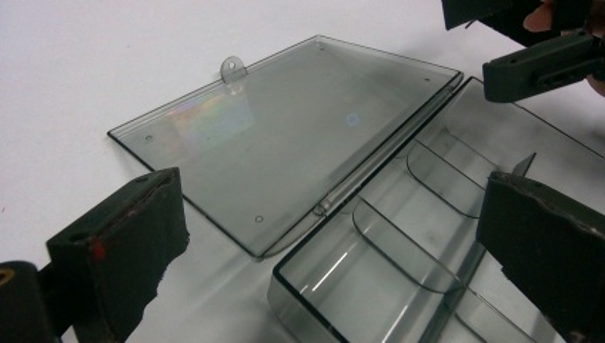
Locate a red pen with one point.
Not in this picture
